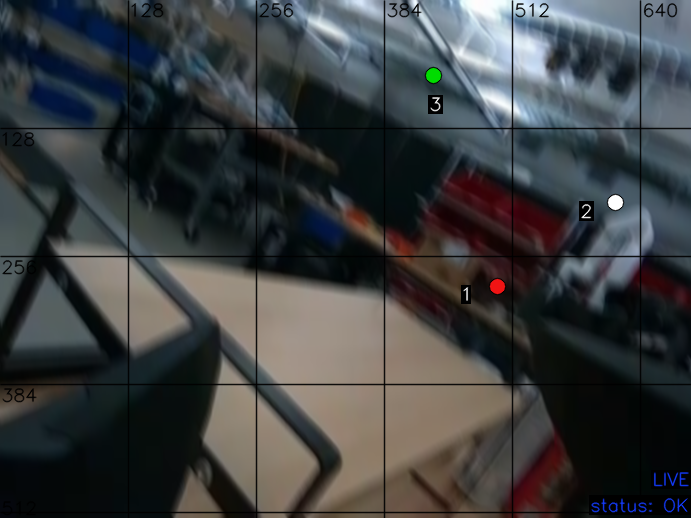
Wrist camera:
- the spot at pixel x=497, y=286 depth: 2.87 meters.
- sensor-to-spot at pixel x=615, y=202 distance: 3.79 meters.
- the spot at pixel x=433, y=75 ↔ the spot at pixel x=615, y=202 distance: 1.73 meters.
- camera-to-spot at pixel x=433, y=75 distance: 4.06 meters.
